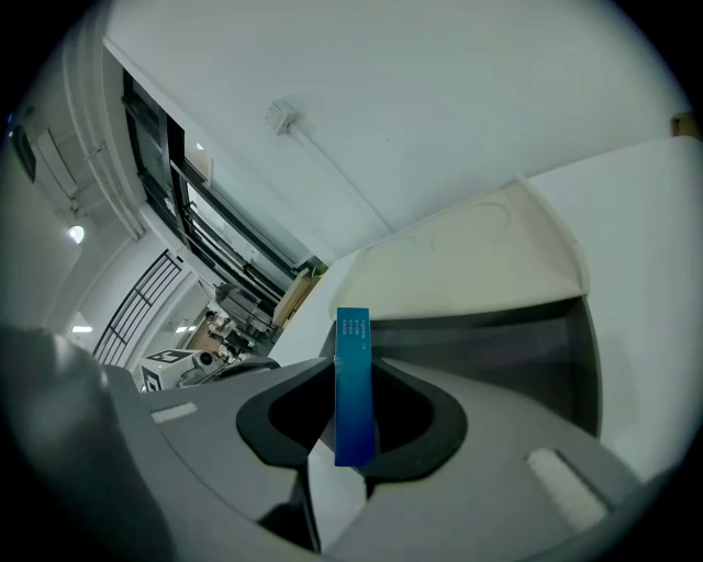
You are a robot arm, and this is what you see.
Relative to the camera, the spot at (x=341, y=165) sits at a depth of 0.433 m.
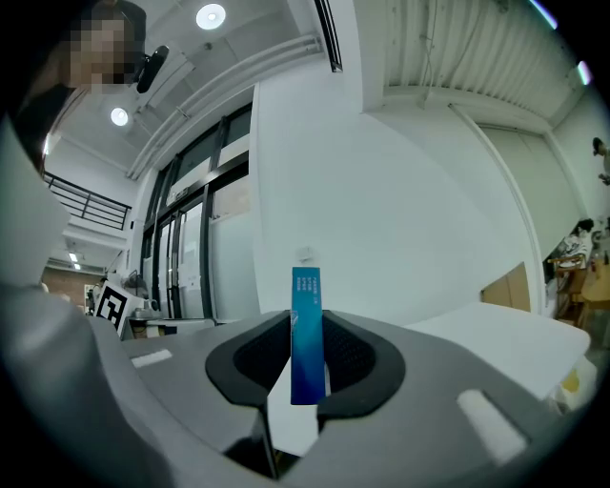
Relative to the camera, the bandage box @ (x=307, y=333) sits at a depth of 0.094 m.
